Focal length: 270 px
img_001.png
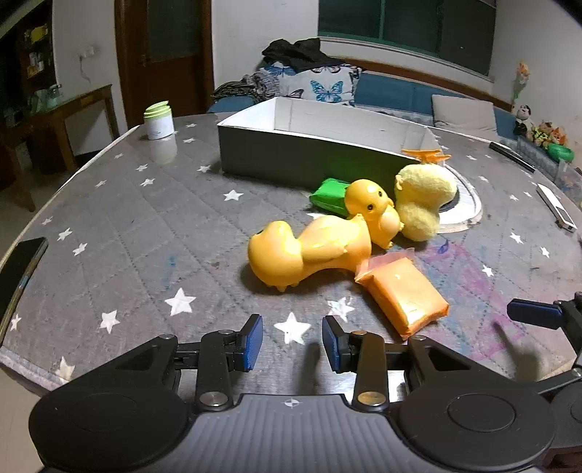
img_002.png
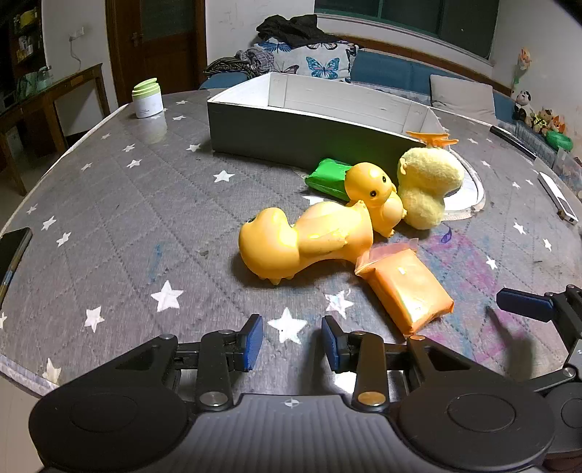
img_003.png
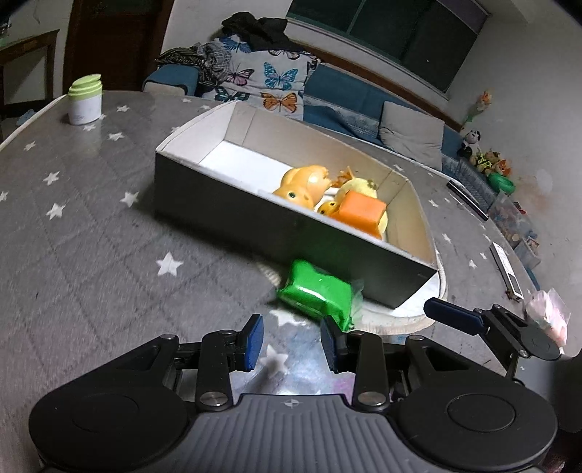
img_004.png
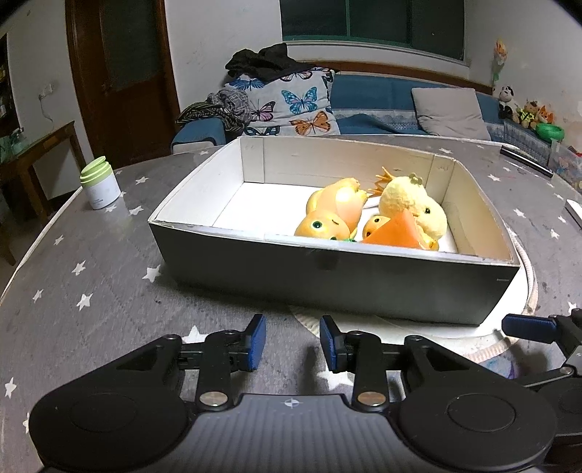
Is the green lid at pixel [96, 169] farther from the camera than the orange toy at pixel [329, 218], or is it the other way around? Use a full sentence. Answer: Measured from the camera, the farther of the green lid at pixel [96, 169] and the orange toy at pixel [329, 218] is the green lid.
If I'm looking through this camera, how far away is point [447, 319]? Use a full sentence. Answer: From where the picture was taken, point [447, 319] is about 185 millimetres away.
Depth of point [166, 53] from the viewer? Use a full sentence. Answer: Seen from the camera, point [166, 53] lies at a depth of 1320 millimetres.
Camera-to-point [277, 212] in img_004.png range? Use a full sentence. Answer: The camera sees point [277, 212] in img_004.png at a depth of 304 millimetres.
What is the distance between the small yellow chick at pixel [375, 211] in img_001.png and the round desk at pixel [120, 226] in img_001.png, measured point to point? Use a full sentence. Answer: The straight-line distance between the small yellow chick at pixel [375, 211] in img_001.png and the round desk at pixel [120, 226] in img_001.png is 276 millimetres.
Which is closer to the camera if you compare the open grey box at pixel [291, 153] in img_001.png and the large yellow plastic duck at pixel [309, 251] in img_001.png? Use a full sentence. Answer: Looking at the open grey box at pixel [291, 153] in img_001.png and the large yellow plastic duck at pixel [309, 251] in img_001.png, what sits nearer the lens is the large yellow plastic duck.
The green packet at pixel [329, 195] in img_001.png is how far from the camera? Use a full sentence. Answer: The estimated depth of the green packet at pixel [329, 195] in img_001.png from the camera is 275 millimetres.
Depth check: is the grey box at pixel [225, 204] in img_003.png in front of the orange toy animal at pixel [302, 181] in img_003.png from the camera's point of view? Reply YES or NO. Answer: YES
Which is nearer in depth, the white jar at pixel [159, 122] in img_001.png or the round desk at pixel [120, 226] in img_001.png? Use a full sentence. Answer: Of the white jar at pixel [159, 122] in img_001.png and the round desk at pixel [120, 226] in img_001.png, the lower depth value goes to the round desk.
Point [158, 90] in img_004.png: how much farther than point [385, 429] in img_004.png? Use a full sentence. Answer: The depth gap between point [385, 429] in img_004.png and the farther point [158, 90] in img_004.png is 1562 millimetres.
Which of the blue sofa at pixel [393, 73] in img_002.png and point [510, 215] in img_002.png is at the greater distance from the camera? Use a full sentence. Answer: In terms of distance to the camera, between the blue sofa at pixel [393, 73] in img_002.png and point [510, 215] in img_002.png the larger belongs to the blue sofa at pixel [393, 73] in img_002.png.
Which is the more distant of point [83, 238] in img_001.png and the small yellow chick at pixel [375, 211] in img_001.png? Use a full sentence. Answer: Ranking point [83, 238] in img_001.png and the small yellow chick at pixel [375, 211] in img_001.png by depth, the farther comes out as point [83, 238] in img_001.png.
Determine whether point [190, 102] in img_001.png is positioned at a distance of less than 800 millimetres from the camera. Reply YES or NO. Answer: NO
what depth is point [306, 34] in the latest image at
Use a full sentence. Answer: The distance from the camera to point [306, 34] in the latest image is 1843 millimetres.
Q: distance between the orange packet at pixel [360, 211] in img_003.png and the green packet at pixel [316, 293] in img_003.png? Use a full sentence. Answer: Measured in 3D, the distance from the orange packet at pixel [360, 211] in img_003.png to the green packet at pixel [316, 293] in img_003.png is 94 millimetres.
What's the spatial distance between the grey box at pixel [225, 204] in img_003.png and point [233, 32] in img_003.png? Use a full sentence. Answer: The estimated distance from point [233, 32] in img_003.png to the grey box at pixel [225, 204] in img_003.png is 1655 millimetres.
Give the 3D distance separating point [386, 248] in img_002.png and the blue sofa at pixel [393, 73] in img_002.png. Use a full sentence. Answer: The distance separating point [386, 248] in img_002.png and the blue sofa at pixel [393, 73] in img_002.png is roughly 1995 millimetres.
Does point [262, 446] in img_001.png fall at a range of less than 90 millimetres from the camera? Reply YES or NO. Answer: YES
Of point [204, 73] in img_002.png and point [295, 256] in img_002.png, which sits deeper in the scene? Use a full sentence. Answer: Comparing point [204, 73] in img_002.png with point [295, 256] in img_002.png, the object at greater depth is point [204, 73] in img_002.png.
